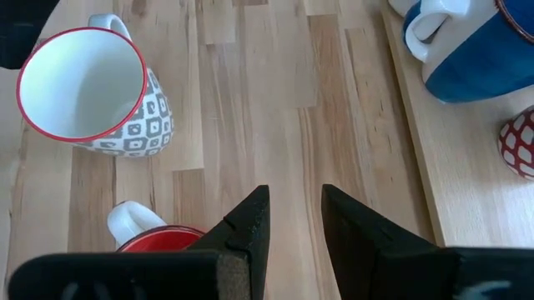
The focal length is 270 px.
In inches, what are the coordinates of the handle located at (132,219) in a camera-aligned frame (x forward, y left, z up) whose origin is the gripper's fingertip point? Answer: (2.8, 4.1, -1.1)
